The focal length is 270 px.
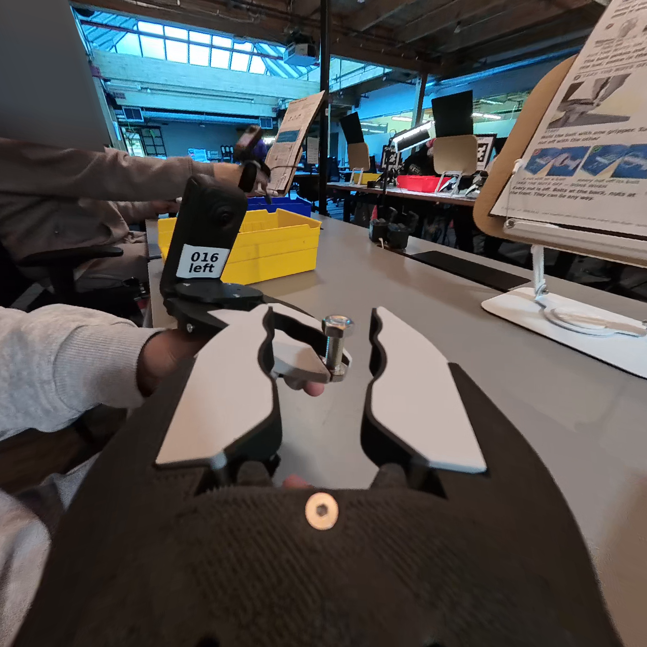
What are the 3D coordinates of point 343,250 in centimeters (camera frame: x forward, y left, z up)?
(74.4, -5.5, 19.9)

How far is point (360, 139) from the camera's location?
8.390ft

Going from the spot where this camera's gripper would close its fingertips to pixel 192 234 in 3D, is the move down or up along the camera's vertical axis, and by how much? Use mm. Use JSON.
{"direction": "up", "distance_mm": 60}

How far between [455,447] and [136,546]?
0.067 meters

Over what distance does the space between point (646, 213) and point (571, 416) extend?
223 millimetres

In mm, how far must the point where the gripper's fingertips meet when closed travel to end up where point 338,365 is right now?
37

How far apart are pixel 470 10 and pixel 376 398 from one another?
733.2 centimetres

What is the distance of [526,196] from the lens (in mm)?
364

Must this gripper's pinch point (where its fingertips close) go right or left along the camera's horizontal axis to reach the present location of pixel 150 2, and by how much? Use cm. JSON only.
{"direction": "left", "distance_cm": 254.6}

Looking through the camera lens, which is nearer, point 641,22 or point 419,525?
point 419,525

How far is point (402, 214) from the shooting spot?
2256 mm

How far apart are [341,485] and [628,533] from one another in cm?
19.2

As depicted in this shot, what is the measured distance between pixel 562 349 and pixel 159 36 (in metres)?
7.726

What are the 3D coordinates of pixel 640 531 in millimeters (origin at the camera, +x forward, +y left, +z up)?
(182, -213, -140)

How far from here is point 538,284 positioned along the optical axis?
45.3cm

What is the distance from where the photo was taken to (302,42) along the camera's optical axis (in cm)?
491.8

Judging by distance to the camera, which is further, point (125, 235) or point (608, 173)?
point (125, 235)

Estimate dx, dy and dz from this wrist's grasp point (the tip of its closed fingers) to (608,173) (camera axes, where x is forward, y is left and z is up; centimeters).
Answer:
(15.9, -32.0, 16.1)

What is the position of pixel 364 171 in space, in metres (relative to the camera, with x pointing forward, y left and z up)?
(2.774, -0.422, 1.551)

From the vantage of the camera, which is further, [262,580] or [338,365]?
[338,365]

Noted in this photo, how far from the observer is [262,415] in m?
0.073

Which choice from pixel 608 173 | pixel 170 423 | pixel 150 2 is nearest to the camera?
pixel 170 423

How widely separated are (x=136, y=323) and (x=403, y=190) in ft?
7.117

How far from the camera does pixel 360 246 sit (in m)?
0.786

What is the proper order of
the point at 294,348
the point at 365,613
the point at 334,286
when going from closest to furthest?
1. the point at 365,613
2. the point at 294,348
3. the point at 334,286

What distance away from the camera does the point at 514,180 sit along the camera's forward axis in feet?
1.241

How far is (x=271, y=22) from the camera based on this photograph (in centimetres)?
470.8
